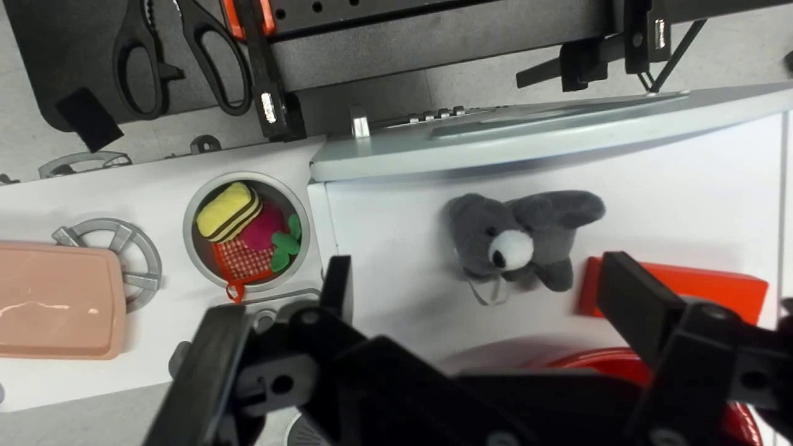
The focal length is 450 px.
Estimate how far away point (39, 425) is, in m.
1.063
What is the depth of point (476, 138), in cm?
19.3
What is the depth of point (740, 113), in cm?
18.3
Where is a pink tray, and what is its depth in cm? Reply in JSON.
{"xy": [59, 301], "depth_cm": 56.2}
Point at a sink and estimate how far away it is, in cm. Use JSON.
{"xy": [194, 230], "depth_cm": 58.6}
